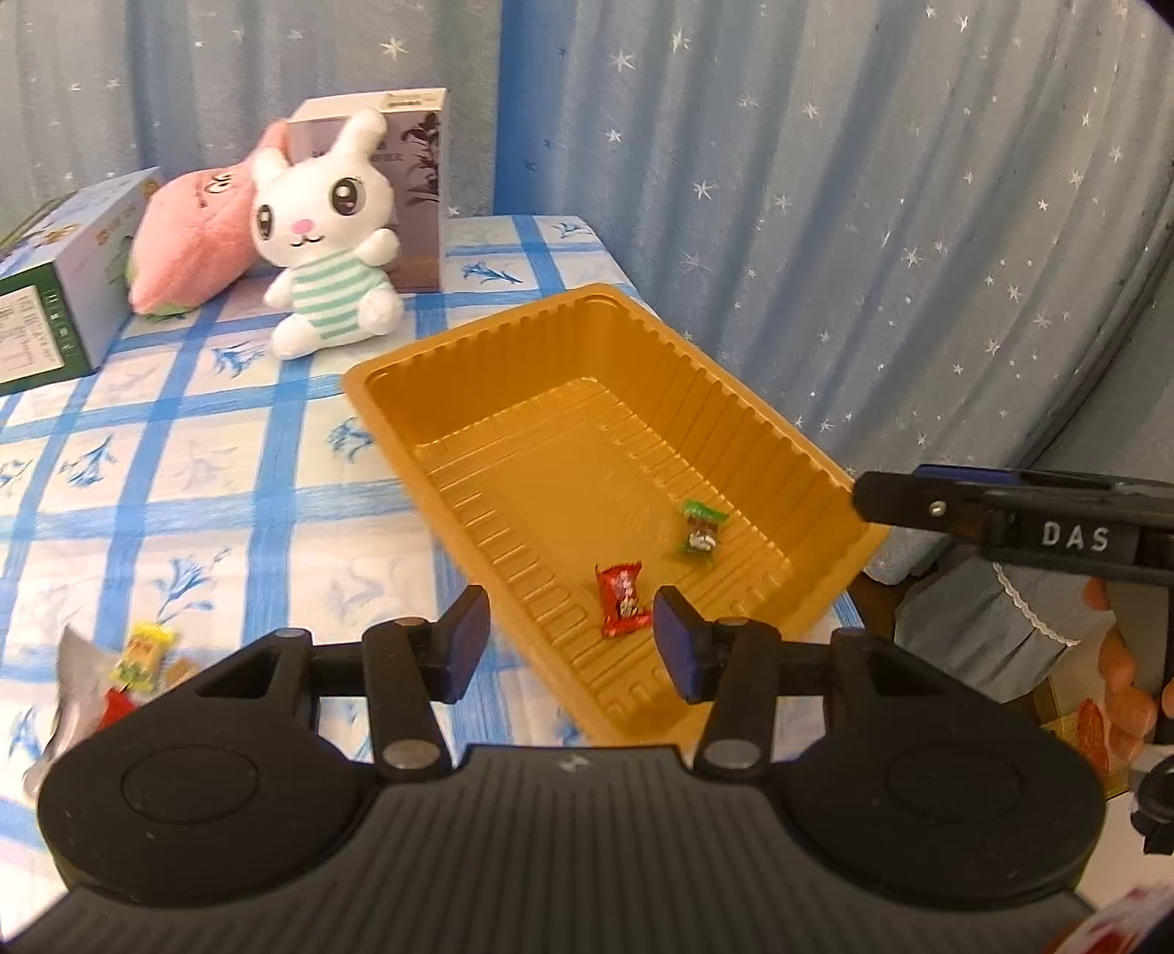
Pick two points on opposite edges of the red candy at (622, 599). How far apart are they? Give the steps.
Real size ~ 3.8 cm
Endpoints: (616, 565), (628, 633)
Size in pixels = sqrt((628 - 616)**2 + (633 - 565)**2) = 69 px
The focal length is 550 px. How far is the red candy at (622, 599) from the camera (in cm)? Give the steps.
Distance from the camera = focal length * real size / size in pixels = 550 * 3.8 / 69 = 30.3 cm
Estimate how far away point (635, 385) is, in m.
0.40
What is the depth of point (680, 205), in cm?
64.7
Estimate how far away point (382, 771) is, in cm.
5.6
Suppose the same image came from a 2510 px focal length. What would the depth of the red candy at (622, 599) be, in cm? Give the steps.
Distance from the camera = focal length * real size / size in pixels = 2510 * 3.8 / 69 = 138.2 cm
